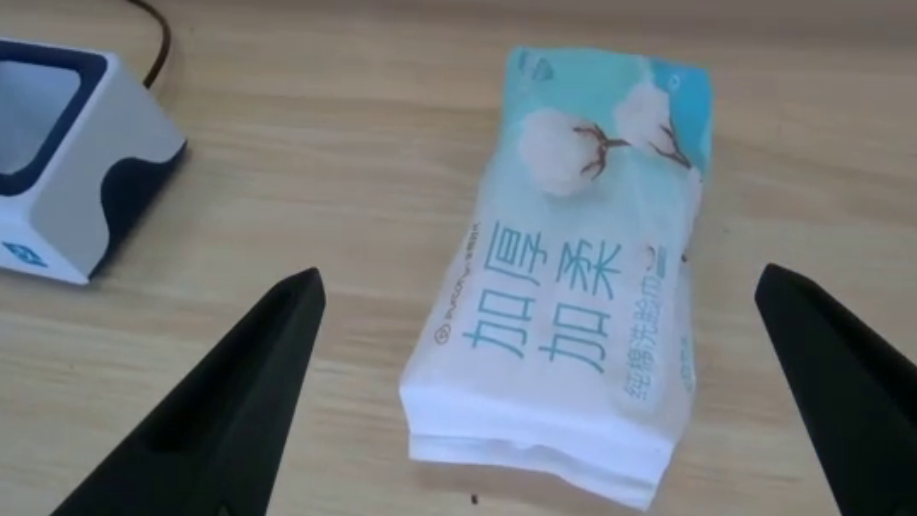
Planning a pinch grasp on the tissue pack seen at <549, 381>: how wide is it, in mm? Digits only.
97
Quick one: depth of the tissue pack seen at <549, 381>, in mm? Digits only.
204
